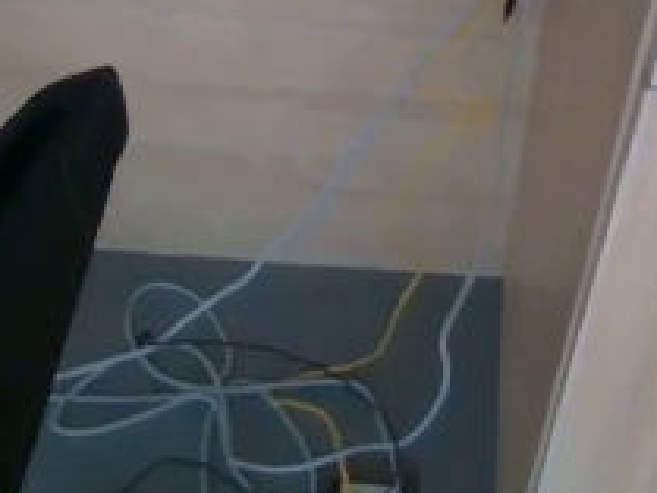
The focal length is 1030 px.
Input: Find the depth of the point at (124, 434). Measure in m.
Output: 1.314 m
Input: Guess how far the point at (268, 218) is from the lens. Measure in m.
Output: 1.366 m
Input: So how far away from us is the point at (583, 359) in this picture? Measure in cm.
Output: 69.9 cm
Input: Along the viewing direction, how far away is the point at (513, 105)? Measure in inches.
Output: 45.7 in
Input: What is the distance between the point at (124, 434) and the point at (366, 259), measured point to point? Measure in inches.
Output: 14.6 in
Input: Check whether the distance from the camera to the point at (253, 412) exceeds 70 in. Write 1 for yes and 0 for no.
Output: 0
